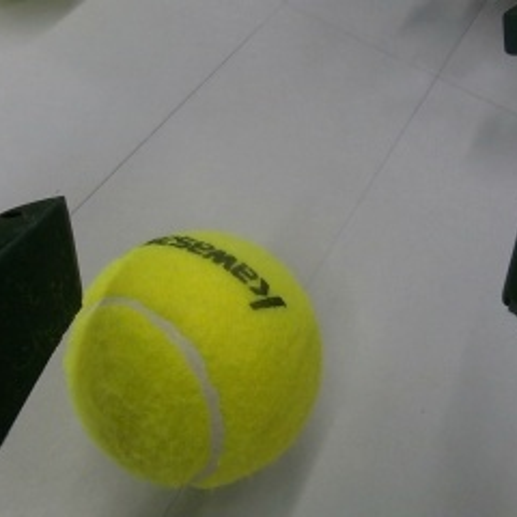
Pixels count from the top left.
<question>I'm wondering whether the tennis ball at [194, 352] is less wide than 9.5 cm. Reply YES or NO.</question>
<answer>YES</answer>
<question>Let me know the depth of the tennis ball at [194, 352]. Measure in centimeters. A rough figure will do. Digits only.</question>
<answer>10</answer>
